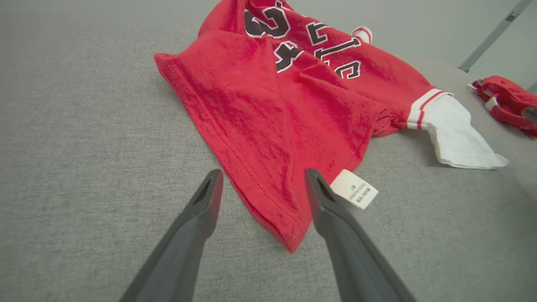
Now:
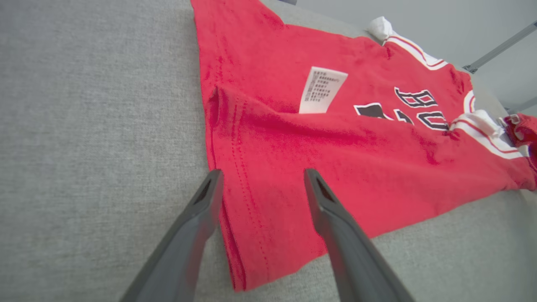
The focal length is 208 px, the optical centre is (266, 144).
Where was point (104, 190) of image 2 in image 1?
[140, 100]
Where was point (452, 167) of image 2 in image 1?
[395, 100]
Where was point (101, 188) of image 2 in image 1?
[139, 99]
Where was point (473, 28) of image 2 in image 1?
[449, 33]
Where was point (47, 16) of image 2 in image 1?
[110, 37]
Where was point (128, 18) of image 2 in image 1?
[155, 36]
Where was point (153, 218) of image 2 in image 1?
[166, 111]
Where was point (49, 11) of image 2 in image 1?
[111, 35]
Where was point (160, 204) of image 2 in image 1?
[170, 106]
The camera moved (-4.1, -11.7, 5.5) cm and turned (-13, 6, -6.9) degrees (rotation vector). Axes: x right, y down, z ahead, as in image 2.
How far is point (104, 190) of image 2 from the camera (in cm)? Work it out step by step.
Same point in image 1: (140, 100)
Lens distortion: small
With the camera's turn undone = (140, 100) rotated by (13, -6, 6.9) degrees = (105, 22)
Disparity in y = 22 - 190 = -168 px
Pixels from centre = 22 - 144 = -122 px
Depth = (focal length * move down - pixels from centre * move ahead) / disparity = (208 * (-11.7) - (-122) * 5.5) / (-168) = (-2433.6 - (-671)) / (-168) = -1762.6 / (-168) = 10.5 cm
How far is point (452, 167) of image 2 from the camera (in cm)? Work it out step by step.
Same point in image 1: (395, 100)
Lens distortion: too large to triangulate
Depth ≈ 19.8 cm
